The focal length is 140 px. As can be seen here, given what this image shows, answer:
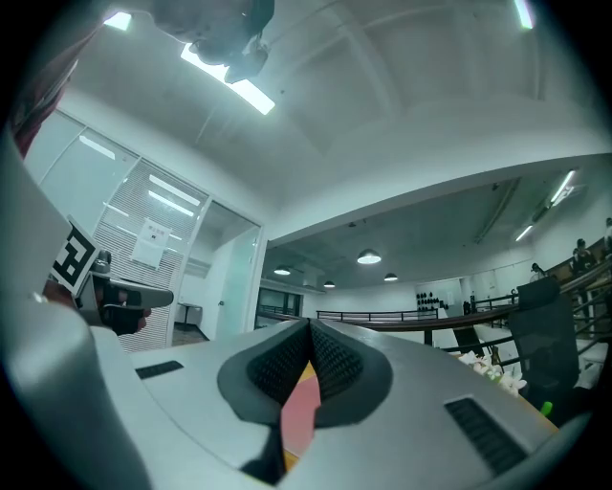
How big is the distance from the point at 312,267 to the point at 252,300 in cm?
356.7

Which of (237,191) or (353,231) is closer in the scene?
(237,191)

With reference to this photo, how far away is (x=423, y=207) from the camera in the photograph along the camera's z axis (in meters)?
2.796

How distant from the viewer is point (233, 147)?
2.115 meters

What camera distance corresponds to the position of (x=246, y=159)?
232.2 centimetres

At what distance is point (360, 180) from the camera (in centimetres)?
176.8

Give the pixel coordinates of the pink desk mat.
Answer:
(298, 414)

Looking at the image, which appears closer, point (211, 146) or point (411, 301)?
point (211, 146)

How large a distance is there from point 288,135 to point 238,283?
2517 mm

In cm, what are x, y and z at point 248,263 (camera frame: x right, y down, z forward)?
(-94.9, 27.1, 212.5)

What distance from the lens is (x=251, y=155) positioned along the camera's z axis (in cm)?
227.5

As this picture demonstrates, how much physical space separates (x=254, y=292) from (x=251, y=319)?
0.371 metres

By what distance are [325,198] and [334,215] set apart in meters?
0.386

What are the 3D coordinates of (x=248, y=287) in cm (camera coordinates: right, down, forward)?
(-86.0, 58.3, 189.6)

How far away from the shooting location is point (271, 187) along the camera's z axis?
2770 mm

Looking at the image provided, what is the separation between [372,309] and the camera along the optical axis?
16.889ft

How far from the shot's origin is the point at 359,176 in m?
1.813

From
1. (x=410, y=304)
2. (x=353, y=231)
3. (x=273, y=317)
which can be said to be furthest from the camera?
(x=410, y=304)
